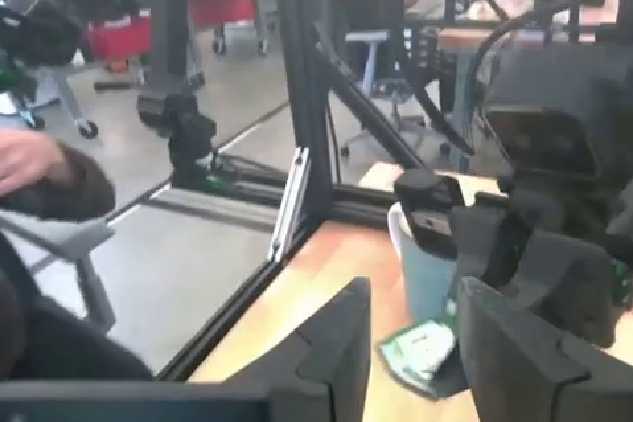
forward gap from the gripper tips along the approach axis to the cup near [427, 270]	0.268 m.
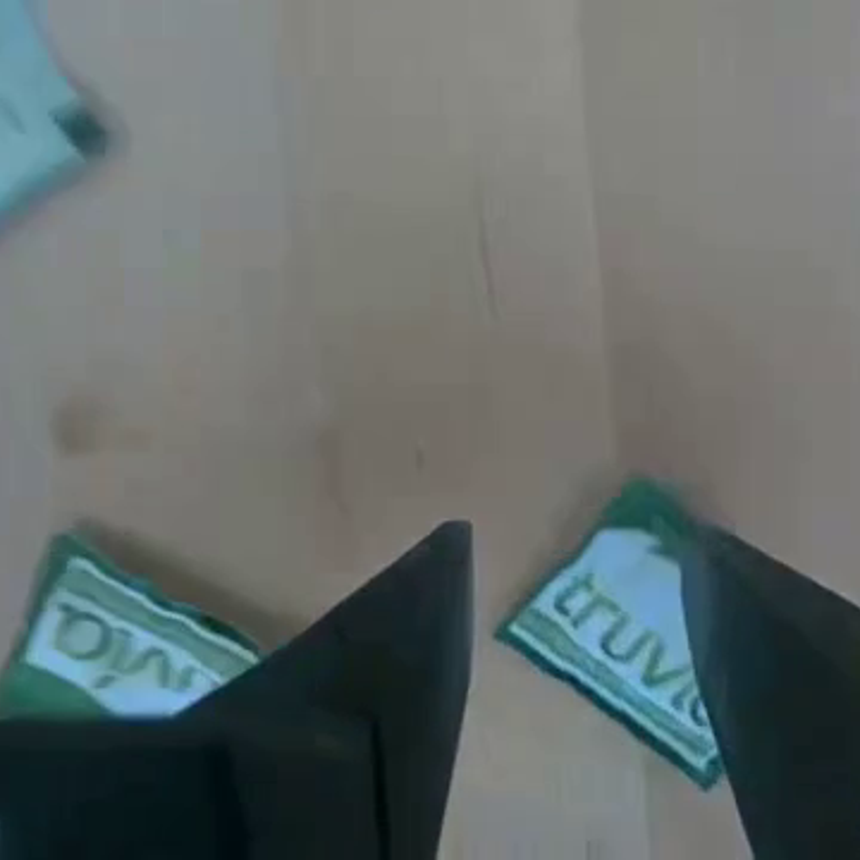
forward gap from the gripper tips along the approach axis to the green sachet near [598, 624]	0.019 m.
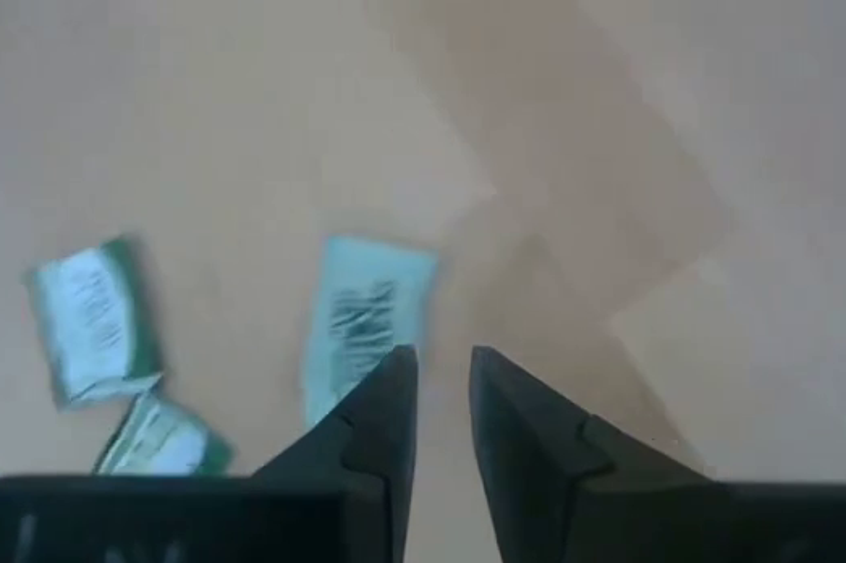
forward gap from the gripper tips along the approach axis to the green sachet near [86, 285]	0.069 m.
